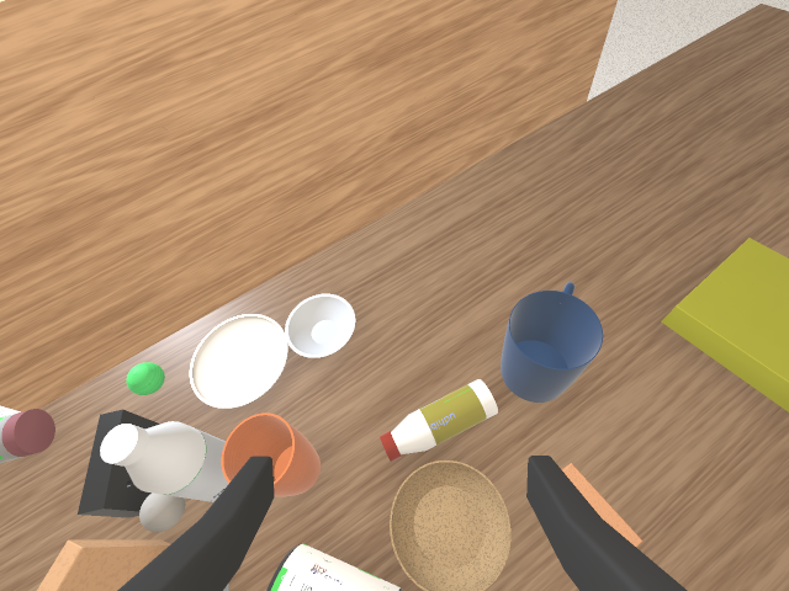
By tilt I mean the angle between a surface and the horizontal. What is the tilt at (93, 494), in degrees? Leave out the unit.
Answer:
0
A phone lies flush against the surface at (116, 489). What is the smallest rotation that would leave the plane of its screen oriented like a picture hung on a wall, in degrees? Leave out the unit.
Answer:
0
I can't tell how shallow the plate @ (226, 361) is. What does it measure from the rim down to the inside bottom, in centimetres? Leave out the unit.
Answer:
0.9
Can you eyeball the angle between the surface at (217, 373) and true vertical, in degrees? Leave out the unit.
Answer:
90
